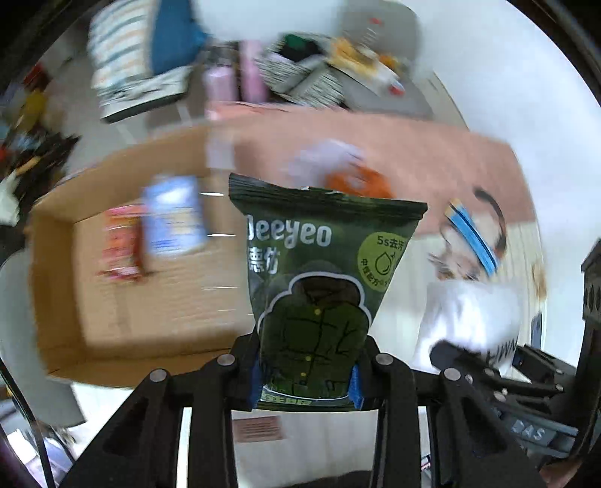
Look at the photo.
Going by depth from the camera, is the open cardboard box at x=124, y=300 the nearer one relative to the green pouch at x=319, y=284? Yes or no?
No.
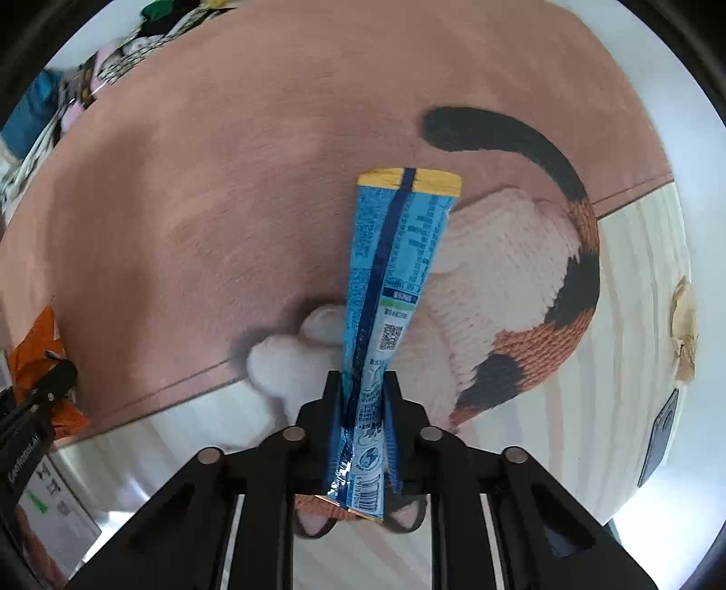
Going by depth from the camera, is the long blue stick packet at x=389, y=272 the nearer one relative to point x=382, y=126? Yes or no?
Yes.
